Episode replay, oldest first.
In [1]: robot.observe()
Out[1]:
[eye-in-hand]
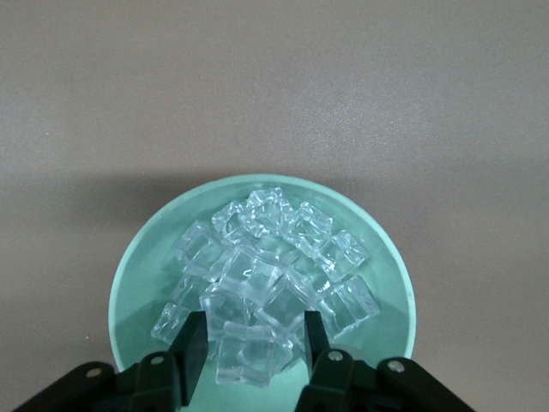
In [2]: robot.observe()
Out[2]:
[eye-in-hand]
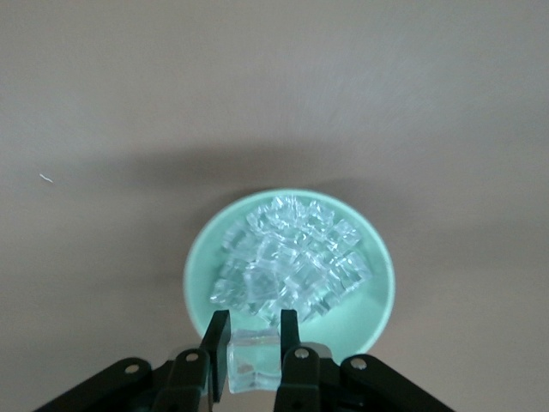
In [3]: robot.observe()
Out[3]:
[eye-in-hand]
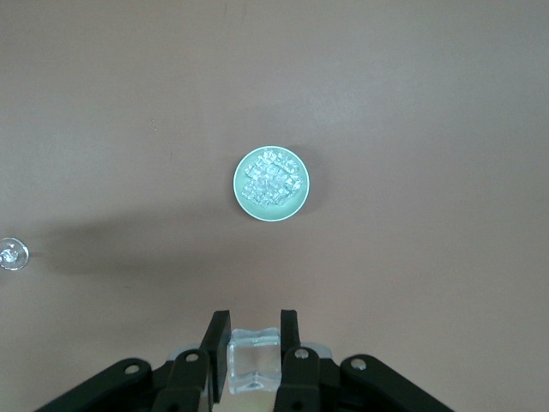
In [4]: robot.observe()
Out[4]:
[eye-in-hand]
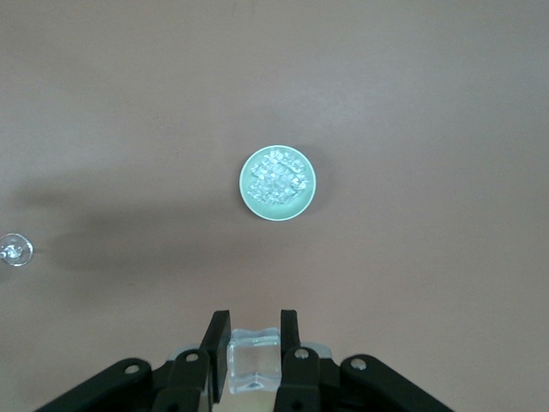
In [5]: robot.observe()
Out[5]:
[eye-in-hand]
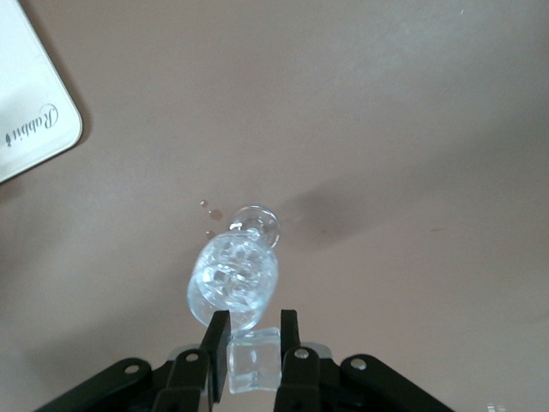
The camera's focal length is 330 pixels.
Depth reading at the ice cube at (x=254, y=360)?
About 15.6cm.

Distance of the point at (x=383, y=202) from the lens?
About 44.0cm.

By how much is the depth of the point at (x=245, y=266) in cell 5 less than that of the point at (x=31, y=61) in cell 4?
30.7cm.

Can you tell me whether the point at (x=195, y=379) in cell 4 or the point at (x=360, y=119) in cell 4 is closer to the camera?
The point at (x=195, y=379) in cell 4.

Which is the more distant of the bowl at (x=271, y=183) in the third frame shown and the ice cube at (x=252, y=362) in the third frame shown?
The bowl.

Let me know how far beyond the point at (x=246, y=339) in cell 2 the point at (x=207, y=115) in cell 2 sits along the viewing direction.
About 8.6cm.

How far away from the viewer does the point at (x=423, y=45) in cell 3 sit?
About 59.0cm.

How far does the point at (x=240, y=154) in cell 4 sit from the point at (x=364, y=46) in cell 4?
About 29.6cm.

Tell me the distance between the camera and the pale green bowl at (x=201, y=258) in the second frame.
About 21.7cm.

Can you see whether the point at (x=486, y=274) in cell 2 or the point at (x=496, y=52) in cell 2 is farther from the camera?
The point at (x=486, y=274) in cell 2.

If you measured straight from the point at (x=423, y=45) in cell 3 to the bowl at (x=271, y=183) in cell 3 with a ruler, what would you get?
About 36.8cm.

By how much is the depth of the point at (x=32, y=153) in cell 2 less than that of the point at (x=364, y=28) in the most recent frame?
14.3cm.

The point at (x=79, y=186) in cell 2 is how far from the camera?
About 25.8cm.

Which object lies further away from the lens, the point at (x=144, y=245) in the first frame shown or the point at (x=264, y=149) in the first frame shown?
The point at (x=264, y=149) in the first frame shown.

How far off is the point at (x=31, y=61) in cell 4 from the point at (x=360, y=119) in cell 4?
About 61.9cm.

